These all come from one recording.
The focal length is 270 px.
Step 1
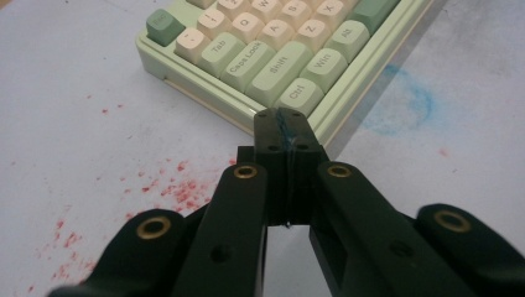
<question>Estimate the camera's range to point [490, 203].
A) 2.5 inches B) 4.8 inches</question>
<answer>B</answer>
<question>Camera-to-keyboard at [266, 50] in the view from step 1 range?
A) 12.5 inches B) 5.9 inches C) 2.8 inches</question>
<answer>B</answer>
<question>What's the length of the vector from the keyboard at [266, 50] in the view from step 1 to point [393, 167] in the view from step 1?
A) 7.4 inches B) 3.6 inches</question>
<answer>B</answer>
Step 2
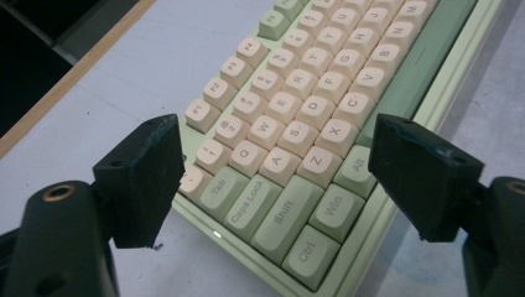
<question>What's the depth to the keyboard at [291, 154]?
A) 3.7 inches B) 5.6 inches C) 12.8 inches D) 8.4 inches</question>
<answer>B</answer>
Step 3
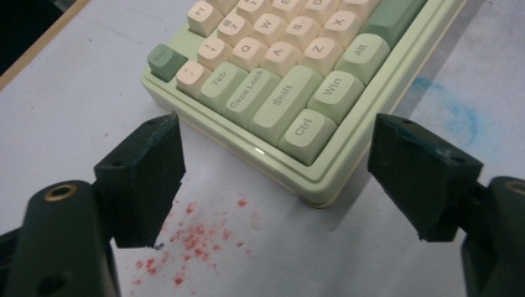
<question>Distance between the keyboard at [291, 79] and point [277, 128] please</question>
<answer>1.0 inches.</answer>
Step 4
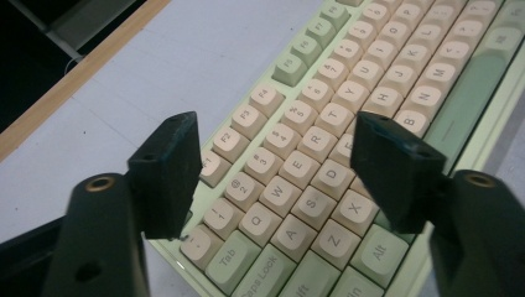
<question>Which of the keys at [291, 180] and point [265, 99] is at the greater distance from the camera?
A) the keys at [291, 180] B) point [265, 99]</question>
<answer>B</answer>
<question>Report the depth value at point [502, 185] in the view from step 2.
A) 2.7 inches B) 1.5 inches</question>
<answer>A</answer>
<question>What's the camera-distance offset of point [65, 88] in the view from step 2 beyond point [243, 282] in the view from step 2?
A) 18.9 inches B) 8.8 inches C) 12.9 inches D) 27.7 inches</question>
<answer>B</answer>
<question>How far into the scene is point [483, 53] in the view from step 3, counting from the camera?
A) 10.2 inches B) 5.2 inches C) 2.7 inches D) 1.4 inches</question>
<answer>B</answer>
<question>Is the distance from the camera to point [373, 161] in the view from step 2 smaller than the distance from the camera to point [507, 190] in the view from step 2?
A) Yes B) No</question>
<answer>B</answer>
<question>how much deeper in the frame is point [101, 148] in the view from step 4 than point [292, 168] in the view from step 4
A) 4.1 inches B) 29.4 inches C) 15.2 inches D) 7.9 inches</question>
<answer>A</answer>
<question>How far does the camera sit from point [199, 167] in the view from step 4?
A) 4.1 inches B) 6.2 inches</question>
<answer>A</answer>
